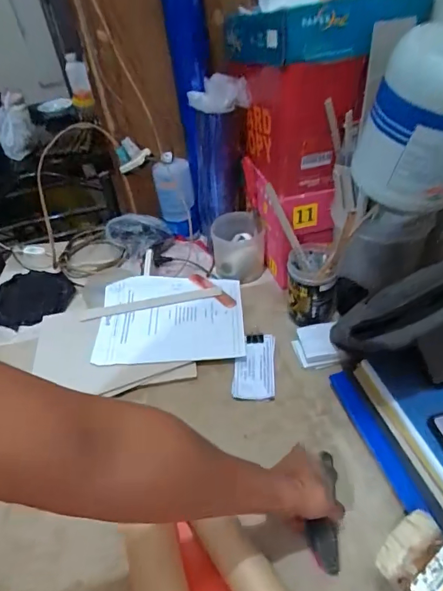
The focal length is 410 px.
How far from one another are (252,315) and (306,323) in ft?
0.337

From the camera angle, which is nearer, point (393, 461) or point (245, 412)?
point (393, 461)

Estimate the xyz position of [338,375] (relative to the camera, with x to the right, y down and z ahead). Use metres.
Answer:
(0.195, 0.133, 0.686)

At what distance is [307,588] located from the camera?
498 millimetres

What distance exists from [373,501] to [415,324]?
0.811ft

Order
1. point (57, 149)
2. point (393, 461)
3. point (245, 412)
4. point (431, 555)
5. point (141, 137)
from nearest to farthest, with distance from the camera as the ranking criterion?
point (431, 555)
point (393, 461)
point (245, 412)
point (141, 137)
point (57, 149)

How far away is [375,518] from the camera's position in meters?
0.542

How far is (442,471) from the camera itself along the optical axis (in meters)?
0.539

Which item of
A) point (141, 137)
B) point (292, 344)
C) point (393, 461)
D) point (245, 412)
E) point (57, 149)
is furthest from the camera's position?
point (57, 149)

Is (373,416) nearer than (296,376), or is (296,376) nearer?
(373,416)

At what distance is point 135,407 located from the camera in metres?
0.337

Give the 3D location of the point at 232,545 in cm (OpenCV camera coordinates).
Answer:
(1.4, 32.7, 54.0)

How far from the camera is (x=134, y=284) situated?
2.853 feet

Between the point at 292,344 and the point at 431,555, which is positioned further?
the point at 292,344

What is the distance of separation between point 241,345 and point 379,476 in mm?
302

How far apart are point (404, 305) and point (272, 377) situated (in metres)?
0.261

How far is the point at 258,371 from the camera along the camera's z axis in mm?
720

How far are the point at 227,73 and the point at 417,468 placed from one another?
0.689m

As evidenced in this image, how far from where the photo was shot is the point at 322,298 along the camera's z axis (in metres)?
0.745

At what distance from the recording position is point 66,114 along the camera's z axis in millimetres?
1963

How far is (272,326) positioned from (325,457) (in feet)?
0.841

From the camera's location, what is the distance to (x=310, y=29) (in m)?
0.552

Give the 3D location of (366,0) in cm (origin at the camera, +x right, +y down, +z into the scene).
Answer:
(18.3, -37.3, 52.2)
